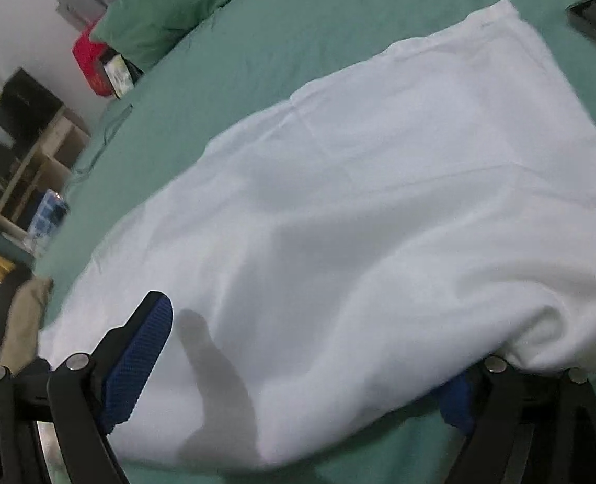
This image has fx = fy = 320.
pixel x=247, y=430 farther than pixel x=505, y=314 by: 3 centimetres
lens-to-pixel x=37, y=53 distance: 124 centimetres
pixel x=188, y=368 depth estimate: 13 centimetres
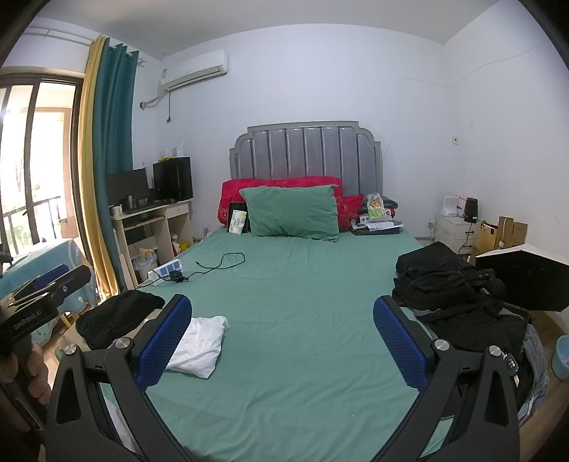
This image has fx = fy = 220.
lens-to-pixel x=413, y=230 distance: 202 centimetres
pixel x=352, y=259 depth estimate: 104 centimetres
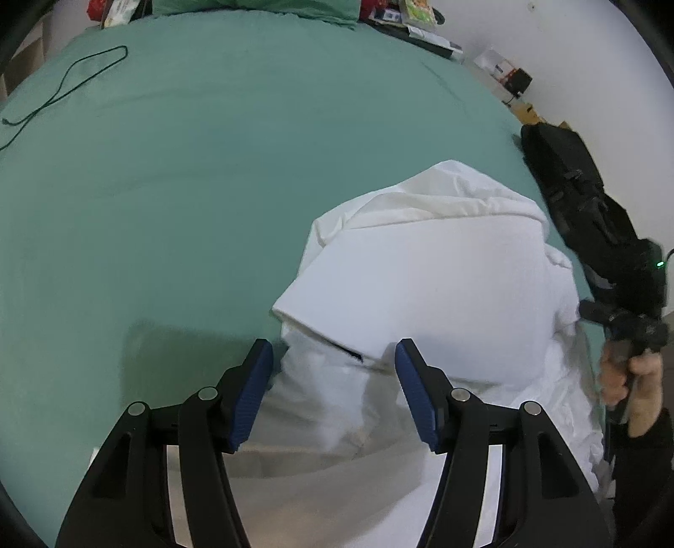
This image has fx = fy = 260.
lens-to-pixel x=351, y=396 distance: 12 centimetres
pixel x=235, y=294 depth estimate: 13 centimetres
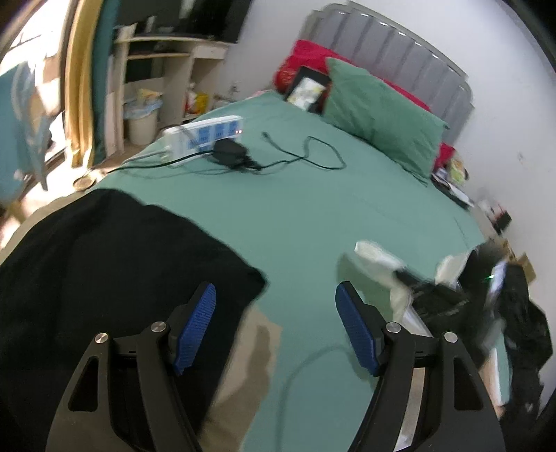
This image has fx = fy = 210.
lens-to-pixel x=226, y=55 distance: 123 centimetres
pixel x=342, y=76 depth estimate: 79 centimetres
